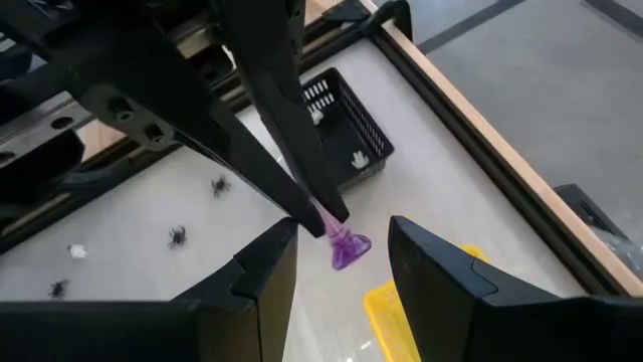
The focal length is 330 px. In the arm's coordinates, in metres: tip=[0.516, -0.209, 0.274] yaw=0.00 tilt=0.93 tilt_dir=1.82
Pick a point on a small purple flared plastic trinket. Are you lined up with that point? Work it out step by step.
Small purple flared plastic trinket: at (349, 247)
Spot straight below the gripper: (351, 235)
Gap right in the image ≈ 0.001 m
Gap up in the image ≈ -0.007 m
Image right, in the arm's axes = (cos(yaw), sin(yaw)) = (cos(0.00), sin(0.00)) = (1.000, 0.000)
Image up, in the arm's axes = (-sin(yaw), cos(yaw)) = (0.000, 1.000)
Move = gap right × image right + gap up × image up = 0.001 × (1.000, 0.000) + (-0.007) × (0.000, 1.000) = (0.001, -0.007) m
Goal = tip + move = (0.516, -0.209) + (0.001, -0.007) = (0.517, -0.216) m
Length of the move = √(0.001² + (-0.007)²) = 0.007 m
Lined up (within 0.02 m)? 0.007 < 0.02, so yes
